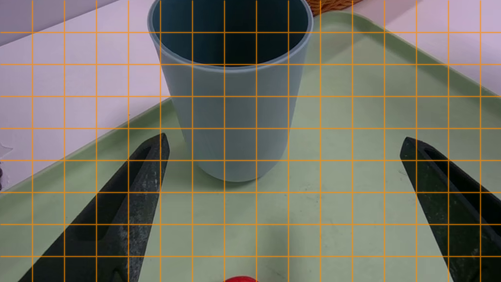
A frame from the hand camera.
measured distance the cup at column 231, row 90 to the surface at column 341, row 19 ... 229 mm.
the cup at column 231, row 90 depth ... 129 mm.
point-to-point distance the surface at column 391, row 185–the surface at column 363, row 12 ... 210 mm.
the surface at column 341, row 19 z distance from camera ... 311 mm.
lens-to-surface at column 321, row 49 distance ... 295 mm.
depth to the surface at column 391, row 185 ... 209 mm.
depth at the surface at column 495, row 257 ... 69 mm.
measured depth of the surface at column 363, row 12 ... 335 mm.
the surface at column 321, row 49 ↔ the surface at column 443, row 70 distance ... 107 mm.
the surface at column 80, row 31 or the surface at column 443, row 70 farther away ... The surface at column 80, row 31.
